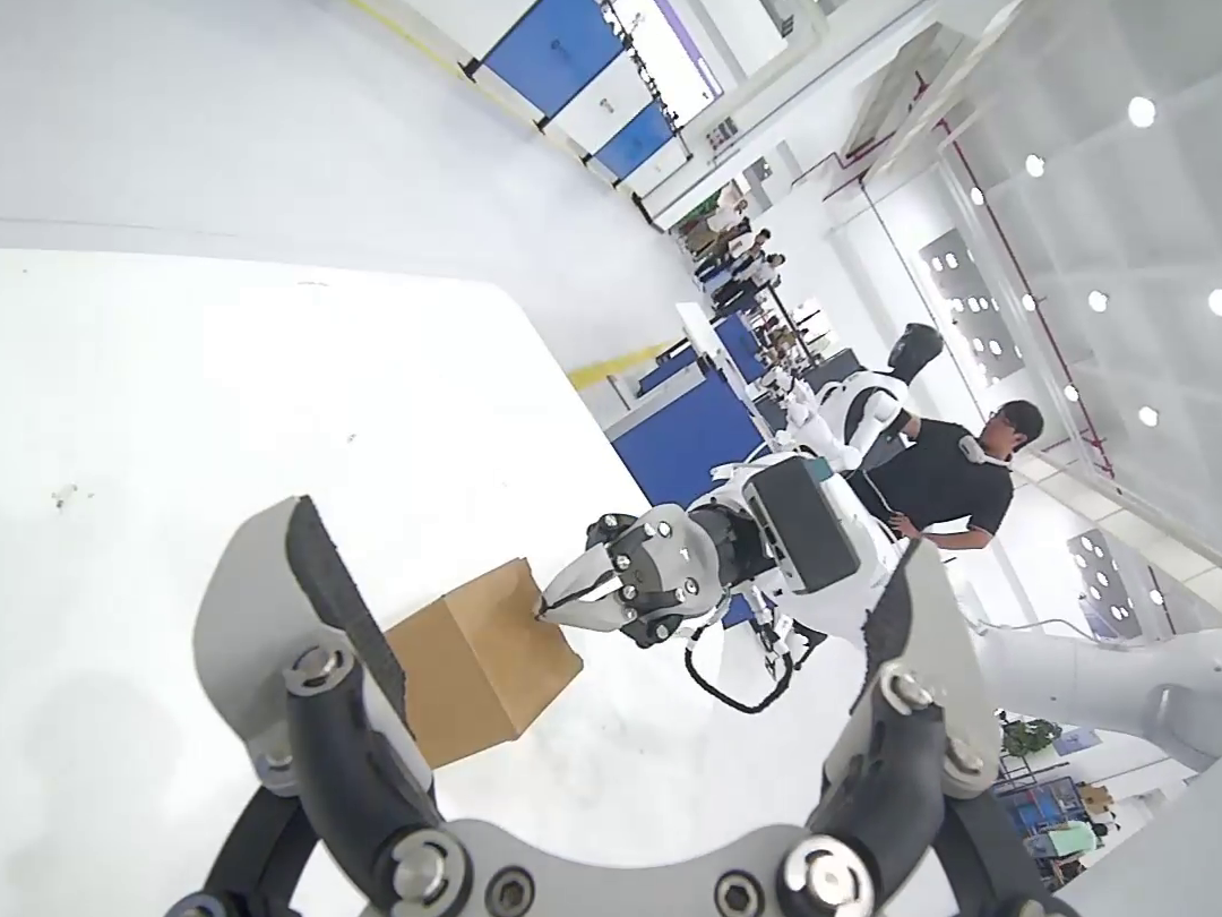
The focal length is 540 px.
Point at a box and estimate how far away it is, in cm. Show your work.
Position in the image: (480, 665)
Opposite edges: (440, 598), (517, 735)
Apparent size = sqrt((517 - 440)^2 + (735 - 598)^2) = 157 px
True size: about 7.9 cm
Depth = focal length * true size / apparent size = 540 * 7.9 / 157 = 27.2 cm
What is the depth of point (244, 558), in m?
0.087
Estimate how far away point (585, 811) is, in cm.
40.1
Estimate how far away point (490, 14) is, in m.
3.359
